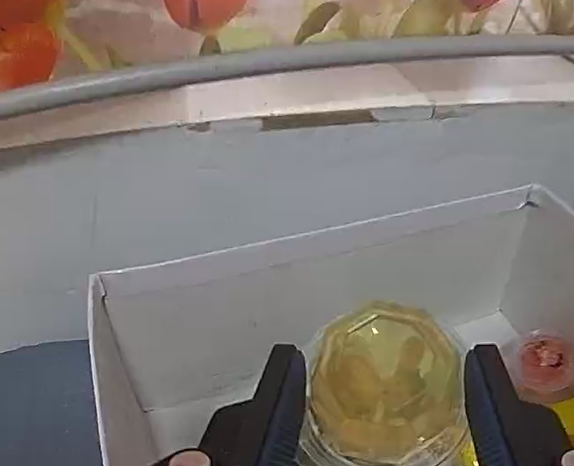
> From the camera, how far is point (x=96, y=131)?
approx. 388 millimetres
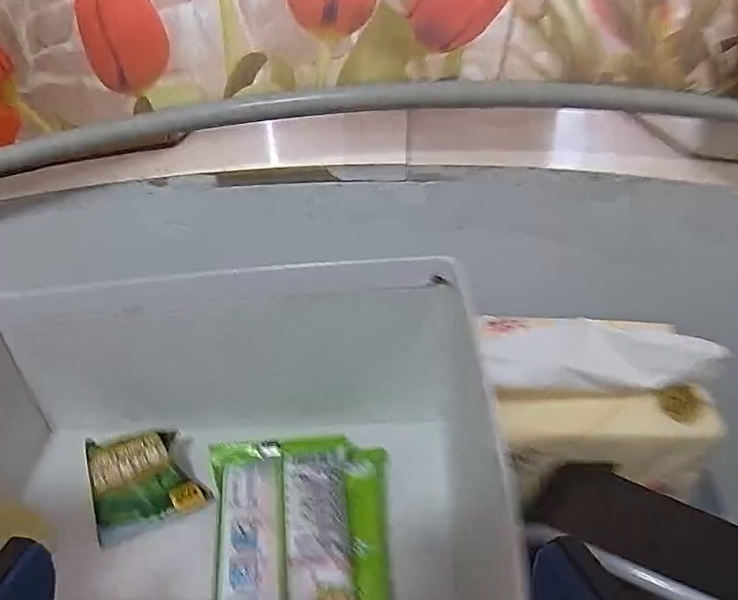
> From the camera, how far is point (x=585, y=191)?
approx. 391 millimetres
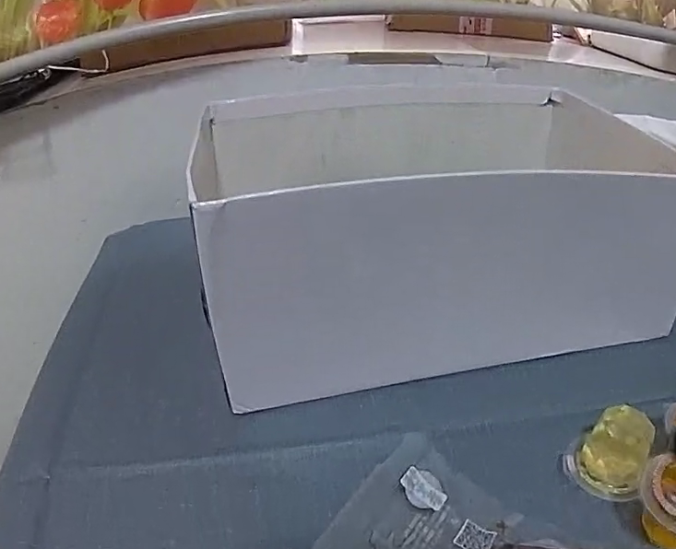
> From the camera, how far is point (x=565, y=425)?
approx. 271 millimetres
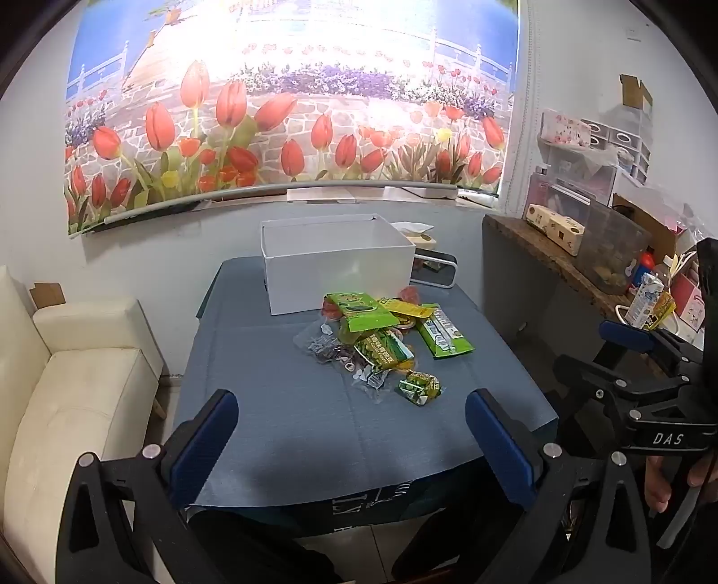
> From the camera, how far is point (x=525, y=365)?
approx. 1268 millimetres
